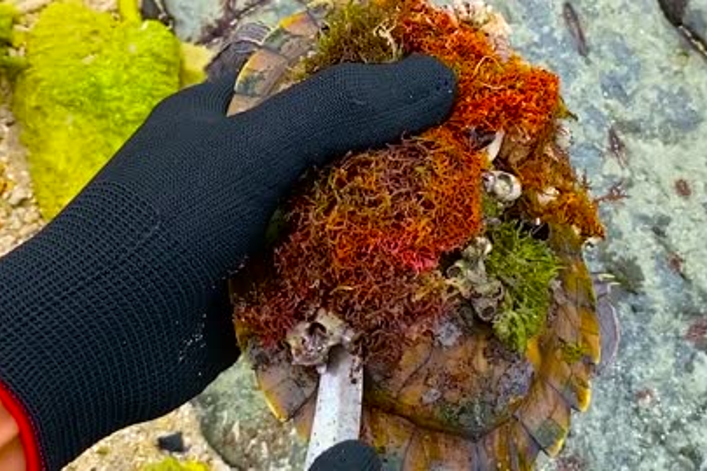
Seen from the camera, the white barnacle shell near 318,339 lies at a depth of 0.548m.
